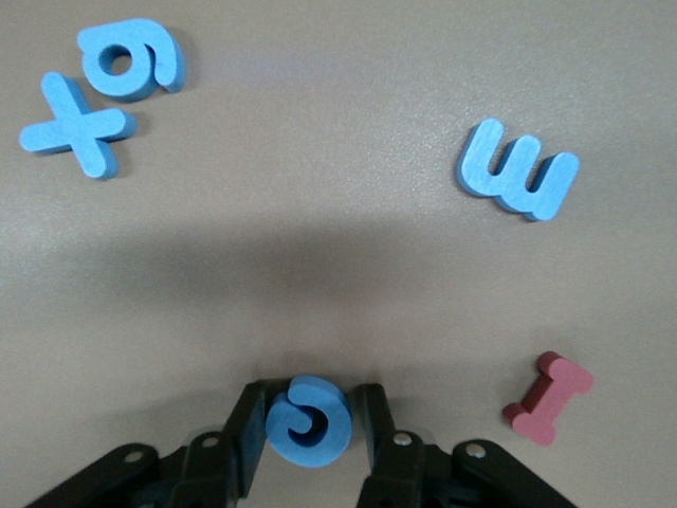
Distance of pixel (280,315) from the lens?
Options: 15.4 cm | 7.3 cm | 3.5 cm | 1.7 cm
15.4 cm
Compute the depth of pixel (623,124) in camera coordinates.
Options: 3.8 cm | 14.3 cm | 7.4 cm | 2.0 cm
14.3 cm
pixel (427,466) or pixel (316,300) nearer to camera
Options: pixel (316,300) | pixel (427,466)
pixel (427,466)
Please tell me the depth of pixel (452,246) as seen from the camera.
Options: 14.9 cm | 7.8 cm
14.9 cm
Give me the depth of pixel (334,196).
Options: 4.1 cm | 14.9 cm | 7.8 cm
14.9 cm
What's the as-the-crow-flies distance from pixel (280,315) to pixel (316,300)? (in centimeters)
1.5 cm
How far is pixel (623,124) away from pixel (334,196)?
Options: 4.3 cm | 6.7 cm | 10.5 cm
10.5 cm
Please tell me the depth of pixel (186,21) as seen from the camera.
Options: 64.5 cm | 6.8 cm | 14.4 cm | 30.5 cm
14.4 cm
